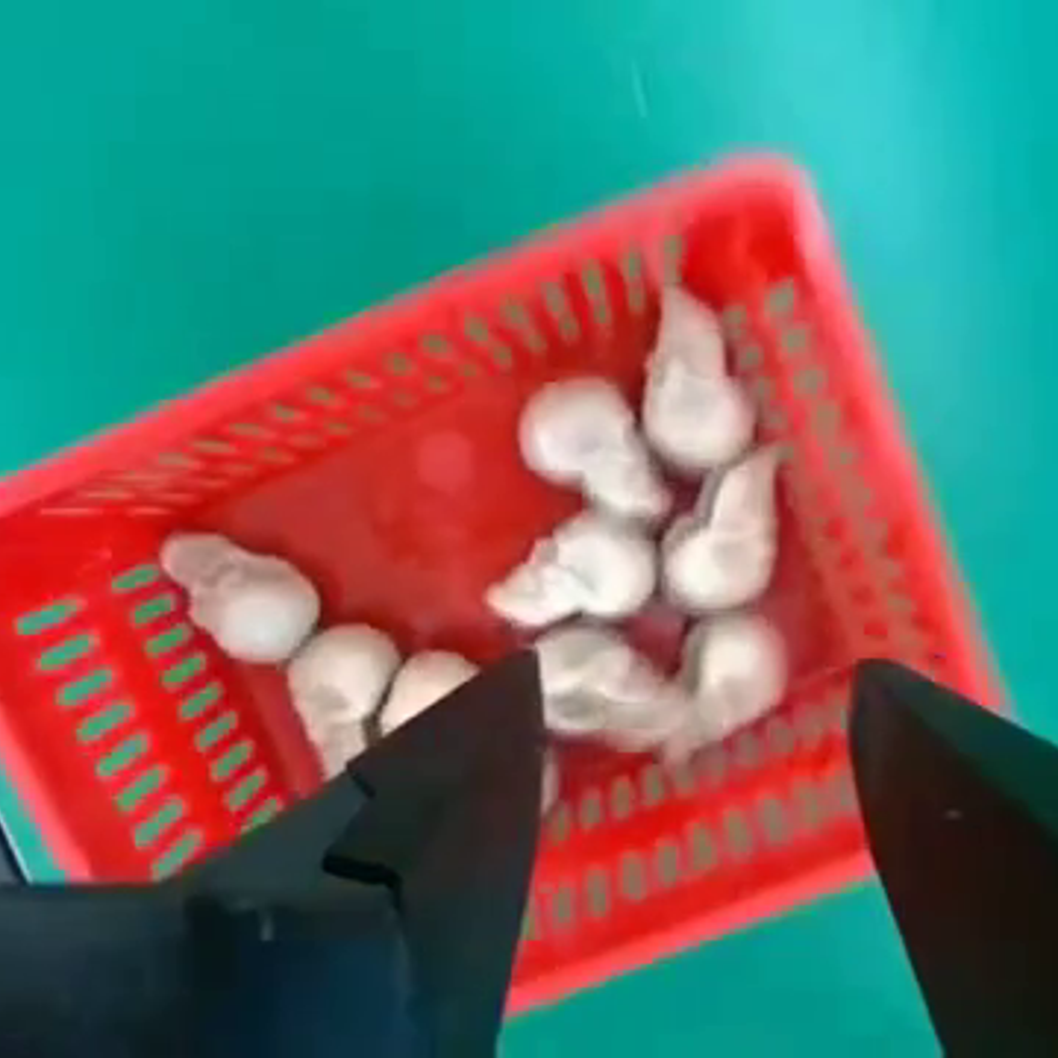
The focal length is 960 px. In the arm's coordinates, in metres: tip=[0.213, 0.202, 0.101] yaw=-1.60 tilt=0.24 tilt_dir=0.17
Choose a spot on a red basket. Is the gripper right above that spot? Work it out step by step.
Red basket: pixel (371, 354)
Spot straight below the gripper: (693, 593)
Error right in the image ≈ -0.046 m
Error up in the image ≈ 0.040 m
Image right, in the arm's axes = (cos(yaw), sin(yaw)) = (cos(-1.60), sin(-1.60)) = (-0.029, -1.000)
Image up, in the arm's axes = (-sin(yaw), cos(yaw)) = (1.000, -0.029)
Move = error right × image right + error up × image up = -0.046 × (-0.029, -1.000) + 0.040 × (1.000, -0.029) = (0.041, 0.045) m
Goal = tip + move = (0.213, 0.202) + (0.041, 0.045) = (0.254, 0.247) m
Length of the move = √(0.041² + 0.045²) = 0.061 m
Lined up (within 0.02 m)? 0.061 ≥ 0.02, so no
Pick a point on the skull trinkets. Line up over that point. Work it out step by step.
Skull trinkets: pixel (601, 565)
Spot straight below the gripper: (693, 593)
Error right in the image ≈ -0.016 m
Error up in the image ≈ 0.005 m
Image right, in the arm's axes = (cos(yaw), sin(yaw)) = (cos(-1.60), sin(-1.60)) = (-0.029, -1.000)
Image up, in the arm's axes = (-sin(yaw), cos(yaw)) = (1.000, -0.029)
Move = error right × image right + error up × image up = -0.016 × (-0.029, -1.000) + 0.005 × (1.000, -0.029) = (0.005, 0.016) m
Goal = tip + move = (0.213, 0.202) + (0.005, 0.016) = (0.218, 0.218) m
Length of the move = √(0.005² + 0.016²) = 0.017 m
Lined up before moving (within 0.02 m)? 0.017 < 0.02, so yes
